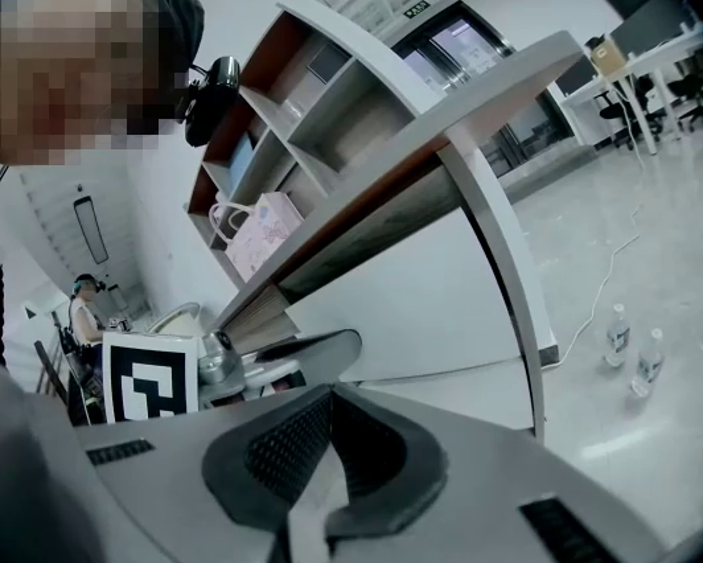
Depth reading at the desk leg at pixel (518, 282), in mm?

about 115 mm

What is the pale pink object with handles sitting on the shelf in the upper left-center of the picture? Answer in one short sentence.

It is a pale pink bag.

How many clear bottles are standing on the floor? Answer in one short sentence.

There are two clear bottles on the floor.

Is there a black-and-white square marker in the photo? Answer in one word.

Yes

Quick one: point (226, 278) nearer the lens than point (287, 430)?

no

